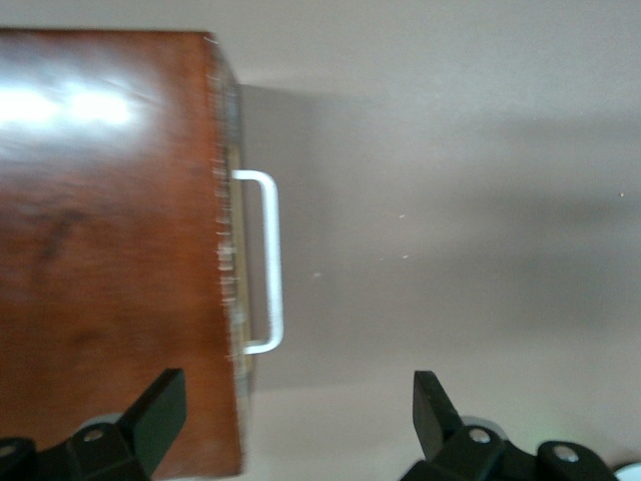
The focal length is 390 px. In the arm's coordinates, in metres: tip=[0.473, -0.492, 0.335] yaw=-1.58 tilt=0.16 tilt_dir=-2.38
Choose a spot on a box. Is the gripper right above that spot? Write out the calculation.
Box: at (110, 241)
Going straight down, the gripper lands at: (284, 239)
Error right in the image ≈ -0.122 m
Error up in the image ≈ 0.044 m
Image right, in the arm's axes = (cos(yaw), sin(yaw)) = (cos(-1.58), sin(-1.58)) = (-0.009, -1.000)
Image up, in the arm's axes = (-sin(yaw), cos(yaw)) = (1.000, -0.009)
Move = error right × image right + error up × image up = -0.122 × (-0.009, -1.000) + 0.044 × (1.000, -0.009) = (0.045, 0.122) m
New position = tip + move = (0.473, -0.492) + (0.045, 0.122) = (0.518, -0.370) m
Length of the move = √(0.045² + 0.122²) = 0.130 m
Lined up (within 0.02 m)? 0.130 ≥ 0.02, so no
